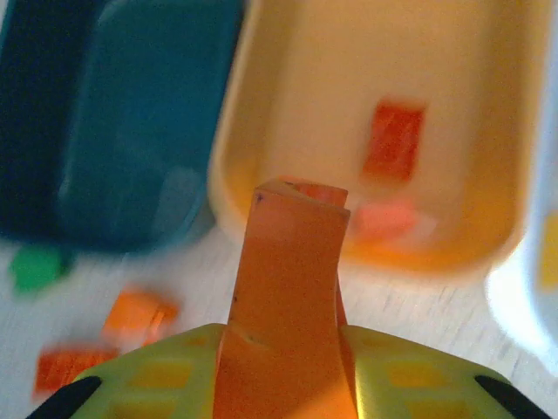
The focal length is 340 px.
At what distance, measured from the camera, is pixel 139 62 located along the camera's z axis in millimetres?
282

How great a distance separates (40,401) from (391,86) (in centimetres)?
34.4

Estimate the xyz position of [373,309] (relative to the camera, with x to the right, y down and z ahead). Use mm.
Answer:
(62, 64, 226)

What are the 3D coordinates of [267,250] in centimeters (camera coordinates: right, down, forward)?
(-0.3, 0.9, 8.0)

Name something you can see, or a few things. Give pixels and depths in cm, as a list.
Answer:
- red-orange brick (292, 262): 7.8 cm

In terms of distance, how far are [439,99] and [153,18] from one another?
239 millimetres

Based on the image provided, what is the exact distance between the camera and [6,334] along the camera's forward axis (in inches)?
10.41

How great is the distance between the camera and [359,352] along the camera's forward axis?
72mm

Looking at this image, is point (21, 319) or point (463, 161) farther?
point (21, 319)

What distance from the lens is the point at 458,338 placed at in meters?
0.21

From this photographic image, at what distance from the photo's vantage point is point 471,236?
0.20m

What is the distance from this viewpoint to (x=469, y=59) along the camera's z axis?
0.775ft

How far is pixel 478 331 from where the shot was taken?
0.21 meters

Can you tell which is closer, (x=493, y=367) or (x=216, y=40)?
(x=493, y=367)

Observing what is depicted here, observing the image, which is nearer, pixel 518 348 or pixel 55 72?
pixel 518 348

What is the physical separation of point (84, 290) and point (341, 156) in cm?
21.9

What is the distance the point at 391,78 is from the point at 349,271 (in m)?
0.14

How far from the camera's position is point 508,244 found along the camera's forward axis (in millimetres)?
157
